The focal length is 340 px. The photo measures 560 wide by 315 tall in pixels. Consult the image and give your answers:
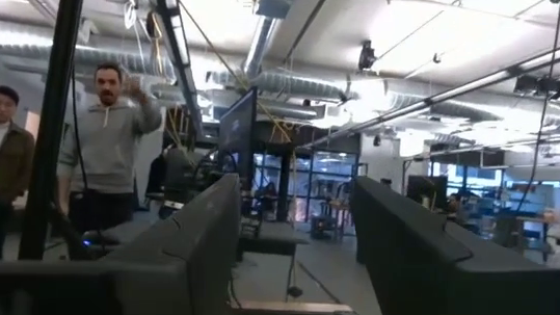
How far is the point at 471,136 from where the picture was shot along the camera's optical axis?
5841 millimetres

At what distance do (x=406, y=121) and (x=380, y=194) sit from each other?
246.94 inches

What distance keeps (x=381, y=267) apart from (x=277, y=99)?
18.644 feet

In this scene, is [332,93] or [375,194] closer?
[375,194]

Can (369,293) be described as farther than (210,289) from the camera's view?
Yes

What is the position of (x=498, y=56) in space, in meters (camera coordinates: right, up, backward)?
(2.689, 1.244, -4.179)

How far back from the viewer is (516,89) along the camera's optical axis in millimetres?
4829

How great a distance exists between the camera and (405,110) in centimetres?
517.5

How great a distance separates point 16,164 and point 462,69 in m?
5.048

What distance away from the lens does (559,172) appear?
561.1 cm

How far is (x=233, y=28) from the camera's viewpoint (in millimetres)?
3891

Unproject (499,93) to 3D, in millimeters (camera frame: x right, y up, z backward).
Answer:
(3381, 996, -5240)

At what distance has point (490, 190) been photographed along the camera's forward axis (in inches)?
223.34

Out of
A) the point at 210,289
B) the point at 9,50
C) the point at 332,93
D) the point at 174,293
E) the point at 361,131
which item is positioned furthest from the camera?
the point at 361,131

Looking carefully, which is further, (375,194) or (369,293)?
(369,293)

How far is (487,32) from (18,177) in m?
4.660

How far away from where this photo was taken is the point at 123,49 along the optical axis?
437.6 centimetres

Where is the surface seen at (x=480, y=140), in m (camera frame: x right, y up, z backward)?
(3.440, 0.288, -5.841)

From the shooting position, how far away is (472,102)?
5.321 m

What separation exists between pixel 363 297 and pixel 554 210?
3878 mm

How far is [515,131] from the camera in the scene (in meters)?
5.677

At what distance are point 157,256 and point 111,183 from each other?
2145 millimetres

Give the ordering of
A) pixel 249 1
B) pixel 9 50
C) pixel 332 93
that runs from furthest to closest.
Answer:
pixel 332 93
pixel 9 50
pixel 249 1
